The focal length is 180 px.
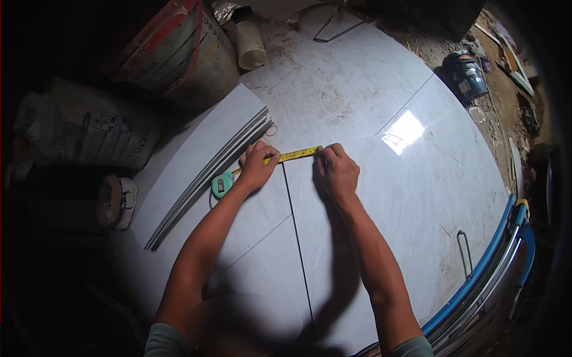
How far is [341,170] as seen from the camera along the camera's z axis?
363 mm

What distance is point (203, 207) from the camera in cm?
55.4

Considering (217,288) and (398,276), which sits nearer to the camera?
(398,276)

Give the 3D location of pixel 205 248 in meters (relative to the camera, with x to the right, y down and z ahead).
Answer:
(-0.141, 0.103, 0.306)

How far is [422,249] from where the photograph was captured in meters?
0.376

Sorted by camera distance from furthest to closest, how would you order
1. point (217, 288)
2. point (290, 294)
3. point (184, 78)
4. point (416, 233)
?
point (217, 288) > point (290, 294) > point (416, 233) > point (184, 78)

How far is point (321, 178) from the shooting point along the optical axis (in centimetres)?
41.4

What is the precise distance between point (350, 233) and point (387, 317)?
198 millimetres

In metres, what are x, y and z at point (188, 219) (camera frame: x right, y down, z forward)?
(-0.317, 0.094, 0.562)

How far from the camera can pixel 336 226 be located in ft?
1.375

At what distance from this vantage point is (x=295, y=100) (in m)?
0.464

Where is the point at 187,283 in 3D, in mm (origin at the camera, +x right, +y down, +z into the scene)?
(-167, 161, 265)

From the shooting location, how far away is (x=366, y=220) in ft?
1.149

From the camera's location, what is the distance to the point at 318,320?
443 mm

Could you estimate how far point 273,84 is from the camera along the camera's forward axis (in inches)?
18.73

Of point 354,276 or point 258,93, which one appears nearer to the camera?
point 354,276

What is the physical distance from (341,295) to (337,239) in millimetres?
172

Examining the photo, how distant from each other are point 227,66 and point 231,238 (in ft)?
1.661

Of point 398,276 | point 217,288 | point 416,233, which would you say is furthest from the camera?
point 217,288

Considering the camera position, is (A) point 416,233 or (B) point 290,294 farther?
(B) point 290,294

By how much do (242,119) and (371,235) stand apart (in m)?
0.367

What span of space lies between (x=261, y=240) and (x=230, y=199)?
167 mm

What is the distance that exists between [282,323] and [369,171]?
0.512 metres
